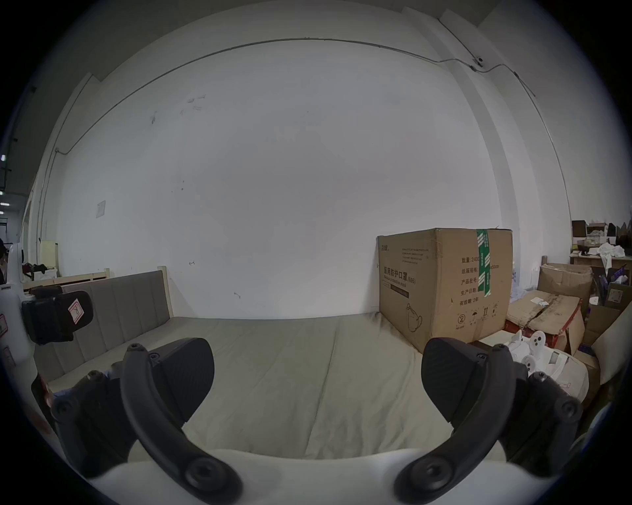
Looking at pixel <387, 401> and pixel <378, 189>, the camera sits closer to pixel <387, 401>.
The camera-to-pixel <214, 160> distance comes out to 109.9 centimetres.
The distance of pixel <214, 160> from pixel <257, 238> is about 66.6 centimetres.
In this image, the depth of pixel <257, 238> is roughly 113.0 centimetres.
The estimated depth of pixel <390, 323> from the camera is 95.0 centimetres.
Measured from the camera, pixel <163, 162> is 107.1 centimetres away.
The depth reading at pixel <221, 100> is 108.4 centimetres.
